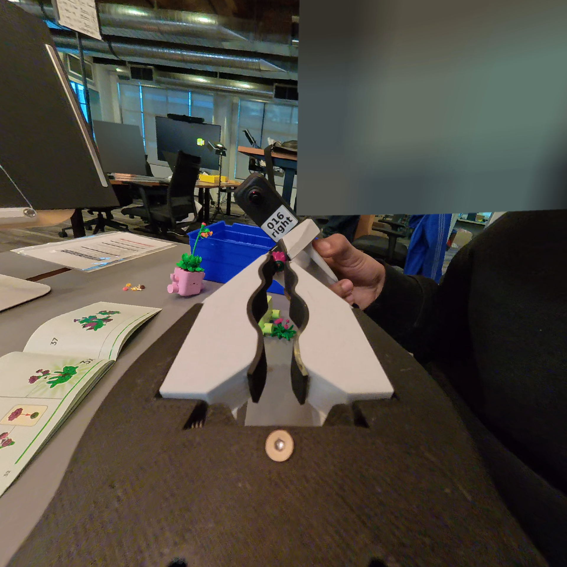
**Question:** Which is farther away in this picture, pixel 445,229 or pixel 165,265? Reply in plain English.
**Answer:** Probably pixel 445,229.

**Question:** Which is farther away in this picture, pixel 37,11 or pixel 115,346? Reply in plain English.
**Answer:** Probably pixel 37,11.

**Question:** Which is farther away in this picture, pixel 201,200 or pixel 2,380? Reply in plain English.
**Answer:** Probably pixel 201,200.

